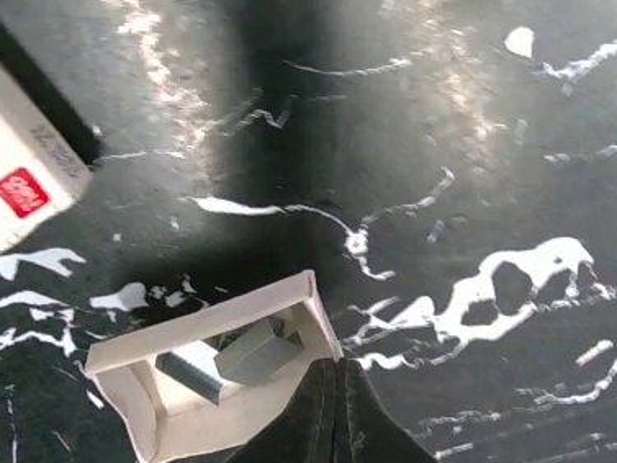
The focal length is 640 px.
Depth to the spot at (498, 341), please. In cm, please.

17.3 centimetres

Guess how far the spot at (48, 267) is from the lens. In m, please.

0.159 metres

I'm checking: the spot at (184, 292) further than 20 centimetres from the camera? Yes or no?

no

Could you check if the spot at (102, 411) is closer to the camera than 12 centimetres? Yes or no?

no

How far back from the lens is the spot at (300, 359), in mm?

152 millimetres

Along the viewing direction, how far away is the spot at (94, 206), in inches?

6.0 inches

